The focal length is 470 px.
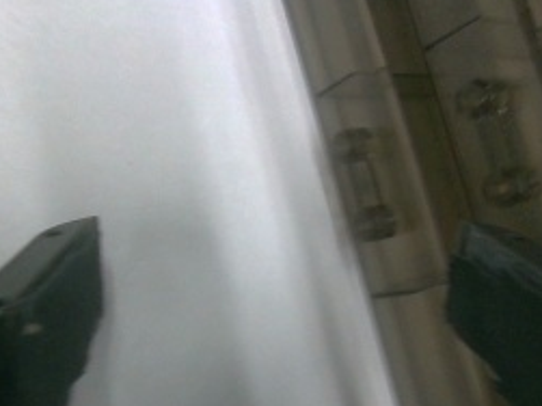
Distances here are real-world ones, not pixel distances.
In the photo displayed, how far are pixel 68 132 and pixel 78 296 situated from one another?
55 millimetres

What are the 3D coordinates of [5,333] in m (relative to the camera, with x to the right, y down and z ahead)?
(-0.034, 0.017, 0.057)

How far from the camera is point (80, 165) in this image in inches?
4.58

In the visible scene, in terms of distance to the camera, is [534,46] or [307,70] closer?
[534,46]

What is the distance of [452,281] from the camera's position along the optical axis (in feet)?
0.319

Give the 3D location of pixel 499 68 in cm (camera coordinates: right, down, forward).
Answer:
(6.2, -3.6, 13.4)

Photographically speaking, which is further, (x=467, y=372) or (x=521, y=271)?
(x=467, y=372)

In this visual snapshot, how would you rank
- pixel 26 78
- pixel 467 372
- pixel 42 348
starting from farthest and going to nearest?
pixel 467 372 > pixel 26 78 > pixel 42 348

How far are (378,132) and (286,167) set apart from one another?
3.7 cm

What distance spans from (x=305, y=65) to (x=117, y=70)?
71mm

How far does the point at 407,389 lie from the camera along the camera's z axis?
0.161m

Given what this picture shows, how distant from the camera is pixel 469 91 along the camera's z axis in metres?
0.141

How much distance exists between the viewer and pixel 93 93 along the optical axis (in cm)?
12.4

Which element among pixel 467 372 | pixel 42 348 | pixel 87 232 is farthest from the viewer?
pixel 467 372

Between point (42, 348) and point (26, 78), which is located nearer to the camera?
point (42, 348)

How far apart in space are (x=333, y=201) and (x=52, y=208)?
9.2cm

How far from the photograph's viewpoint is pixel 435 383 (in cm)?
16.6

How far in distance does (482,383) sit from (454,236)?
52 mm

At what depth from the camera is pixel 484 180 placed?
0.456 feet

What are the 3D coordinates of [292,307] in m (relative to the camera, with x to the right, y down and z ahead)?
(0.006, 0.032, 0.143)

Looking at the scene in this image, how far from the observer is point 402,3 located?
15.4 cm

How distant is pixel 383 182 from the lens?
169mm

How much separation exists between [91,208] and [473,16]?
11.7 centimetres
